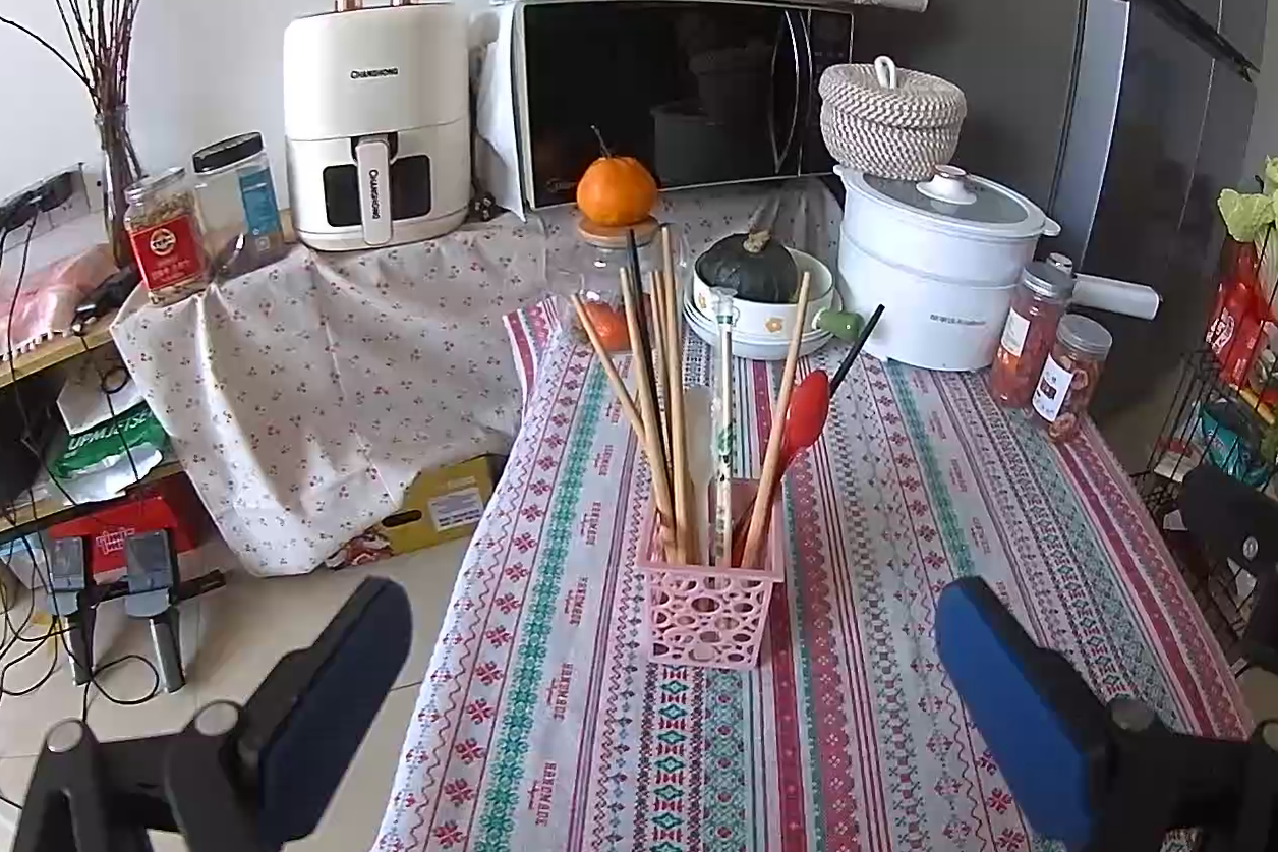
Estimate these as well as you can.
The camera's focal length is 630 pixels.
1. Checking: how far is the pink utensil holder at column 700, row 614 from my camera right now?
33.6 centimetres
2. real length of the squash at column 751, row 265?
10.5 centimetres
3. Compare the squash at column 751, row 265 with the bare wooden chopstick at column 762, row 499: which one is closer to the camera?
the bare wooden chopstick
4. Tell me the distance between the camera and the microwave at column 695, row 81.
67.6 centimetres
